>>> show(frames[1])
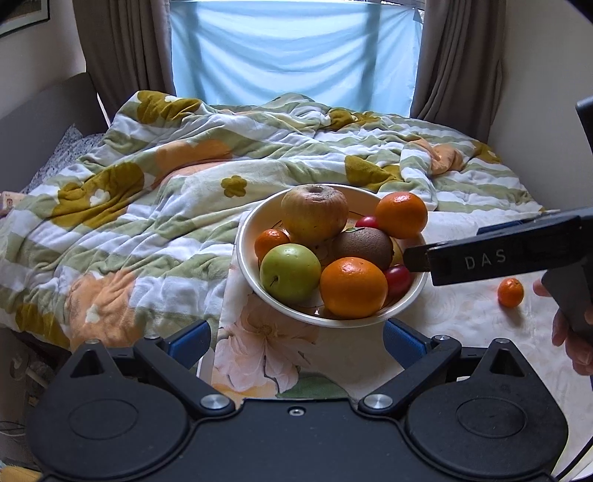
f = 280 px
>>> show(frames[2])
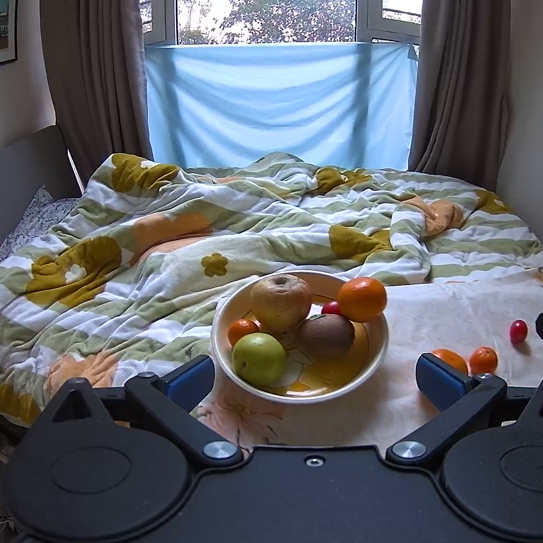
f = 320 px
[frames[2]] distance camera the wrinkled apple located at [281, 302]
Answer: 33.9 centimetres
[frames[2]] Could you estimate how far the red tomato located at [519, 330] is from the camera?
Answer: 36.1 centimetres
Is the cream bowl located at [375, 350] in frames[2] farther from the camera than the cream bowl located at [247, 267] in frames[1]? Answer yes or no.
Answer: Yes
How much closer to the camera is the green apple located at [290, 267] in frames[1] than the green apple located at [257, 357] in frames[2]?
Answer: 7.0 centimetres
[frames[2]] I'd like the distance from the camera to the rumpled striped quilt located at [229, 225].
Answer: 88.9 centimetres
